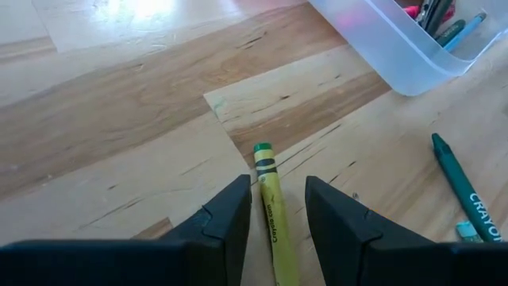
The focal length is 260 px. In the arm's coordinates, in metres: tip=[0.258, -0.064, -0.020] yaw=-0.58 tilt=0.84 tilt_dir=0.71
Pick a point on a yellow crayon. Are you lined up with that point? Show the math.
Yellow crayon: at (271, 202)
Where the gripper would land if lowered straight down: (279, 190)
Gap right in the picture ≈ -0.006 m
Gap up in the picture ≈ -0.007 m
Picture right, in the arm's axes = (cos(yaw), sin(yaw)) = (cos(-0.58), sin(-0.58)) = (0.836, -0.548)
Picture up, in the arm's axes = (-sin(yaw), cos(yaw)) = (0.548, 0.836)
Move = gap right · picture right + gap up · picture up = -0.006 · (0.836, -0.548) + (-0.007) · (0.548, 0.836) = (-0.009, -0.003) m
Target = tip + move = (0.258, -0.064) + (-0.009, -0.003) = (0.249, -0.067) m
Length of the move = √((-0.009)² + (-0.003)²) = 0.009 m
Lined up (within 0.02 m)? 0.009 < 0.02, so yes
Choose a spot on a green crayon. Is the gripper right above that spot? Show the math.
Green crayon: at (456, 178)
Where the gripper would land if lowered straight down: (279, 190)
Gap right in the picture ≈ 0.090 m
Gap up in the picture ≈ 0.010 m
Picture right, in the arm's axes = (cos(yaw), sin(yaw)) = (cos(-0.58), sin(-0.58)) = (0.836, -0.548)
Picture up, in the arm's axes = (-sin(yaw), cos(yaw)) = (0.548, 0.836)
Move = gap right · picture right + gap up · picture up = 0.090 · (0.836, -0.548) + 0.010 · (0.548, 0.836) = (0.081, -0.041) m
Target = tip + move = (0.258, -0.064) + (0.081, -0.041) = (0.339, -0.105) m
Length of the move = √(0.081² + (-0.041)²) = 0.091 m
Lined up (within 0.02 m)? 0.091 ≥ 0.02, so no
